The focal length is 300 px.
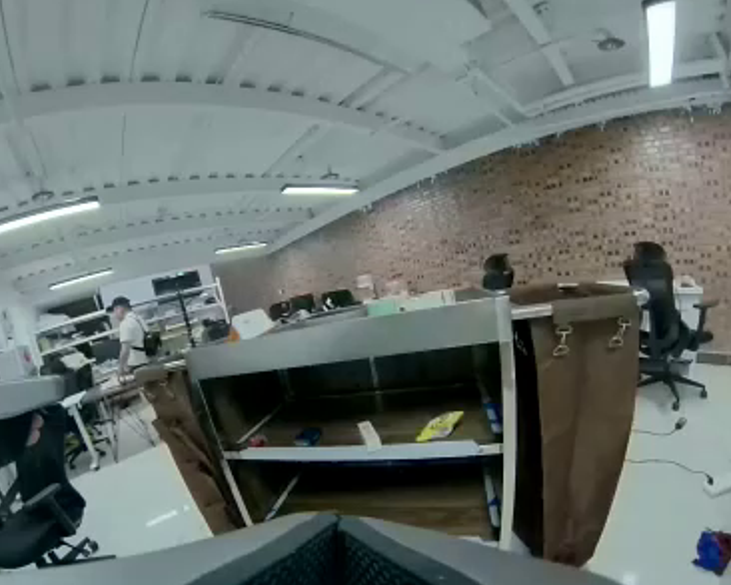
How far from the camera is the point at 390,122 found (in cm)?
338.2

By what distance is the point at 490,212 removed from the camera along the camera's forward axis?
3764mm

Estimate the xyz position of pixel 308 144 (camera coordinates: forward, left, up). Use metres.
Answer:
(3.517, 0.644, 1.765)

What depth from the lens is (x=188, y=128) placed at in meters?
2.477

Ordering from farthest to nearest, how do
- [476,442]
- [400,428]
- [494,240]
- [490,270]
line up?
[494,240], [490,270], [400,428], [476,442]

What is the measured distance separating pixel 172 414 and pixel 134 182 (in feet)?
11.350

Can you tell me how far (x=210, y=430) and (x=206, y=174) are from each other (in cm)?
368.5

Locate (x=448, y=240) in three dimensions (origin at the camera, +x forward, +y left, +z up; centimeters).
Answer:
(420.7, -113.6, 73.6)

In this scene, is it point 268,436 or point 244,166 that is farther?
point 244,166

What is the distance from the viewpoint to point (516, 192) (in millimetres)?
3513

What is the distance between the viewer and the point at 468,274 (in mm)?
4064

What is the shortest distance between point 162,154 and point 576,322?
3.597 meters

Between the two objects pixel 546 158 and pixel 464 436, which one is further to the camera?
pixel 546 158

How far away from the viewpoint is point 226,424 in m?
0.745

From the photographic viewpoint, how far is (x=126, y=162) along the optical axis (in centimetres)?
254.3

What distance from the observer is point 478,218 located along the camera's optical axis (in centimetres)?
388.5

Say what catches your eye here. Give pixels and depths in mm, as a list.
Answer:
- cart (354, 340): 576 mm

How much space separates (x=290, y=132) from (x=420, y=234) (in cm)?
223.8
